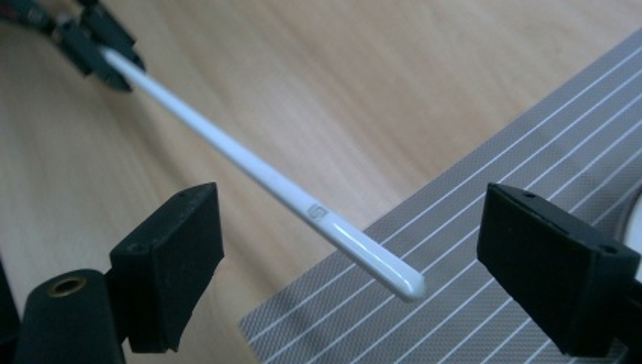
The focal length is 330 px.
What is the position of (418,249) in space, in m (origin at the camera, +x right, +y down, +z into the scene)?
(0.056, 0.039, 0.187)

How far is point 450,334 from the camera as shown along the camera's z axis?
0.557 ft

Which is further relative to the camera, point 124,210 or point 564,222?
point 124,210

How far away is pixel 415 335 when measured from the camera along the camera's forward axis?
170 mm

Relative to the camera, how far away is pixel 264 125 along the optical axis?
219 mm

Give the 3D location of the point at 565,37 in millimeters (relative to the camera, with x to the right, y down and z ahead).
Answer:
(187, -110, 248)

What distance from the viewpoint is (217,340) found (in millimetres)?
169

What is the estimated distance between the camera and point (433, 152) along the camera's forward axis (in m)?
0.211

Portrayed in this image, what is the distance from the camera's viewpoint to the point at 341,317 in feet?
0.568

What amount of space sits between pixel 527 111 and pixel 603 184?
0.208 feet

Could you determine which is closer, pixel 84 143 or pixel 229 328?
pixel 229 328

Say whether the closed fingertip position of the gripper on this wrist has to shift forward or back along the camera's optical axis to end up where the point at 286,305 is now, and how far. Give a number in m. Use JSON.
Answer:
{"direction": "forward", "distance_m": 0.063}

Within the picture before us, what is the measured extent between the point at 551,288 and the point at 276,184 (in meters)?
0.084

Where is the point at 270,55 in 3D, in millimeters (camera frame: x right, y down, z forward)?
(-37, -93, 242)

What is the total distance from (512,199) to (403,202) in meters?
0.116

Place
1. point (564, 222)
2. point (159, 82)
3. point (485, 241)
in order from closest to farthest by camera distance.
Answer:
point (564, 222) < point (485, 241) < point (159, 82)

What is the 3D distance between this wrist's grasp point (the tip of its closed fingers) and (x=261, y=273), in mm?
93

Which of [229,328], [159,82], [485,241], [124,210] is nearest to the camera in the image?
[485,241]

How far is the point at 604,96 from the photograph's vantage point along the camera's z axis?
0.227m

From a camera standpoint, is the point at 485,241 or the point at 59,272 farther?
the point at 59,272

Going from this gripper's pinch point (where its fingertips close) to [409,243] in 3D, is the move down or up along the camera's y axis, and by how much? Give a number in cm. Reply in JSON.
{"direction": "down", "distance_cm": 2.9}

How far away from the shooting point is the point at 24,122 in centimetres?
22.1

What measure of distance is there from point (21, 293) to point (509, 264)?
23.4 cm

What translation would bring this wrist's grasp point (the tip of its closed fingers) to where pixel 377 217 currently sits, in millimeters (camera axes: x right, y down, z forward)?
(25, 15, 82)

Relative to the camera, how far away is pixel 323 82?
0.762ft

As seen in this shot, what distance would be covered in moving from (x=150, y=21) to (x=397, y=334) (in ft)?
0.921

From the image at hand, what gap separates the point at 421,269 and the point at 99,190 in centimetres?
19.8
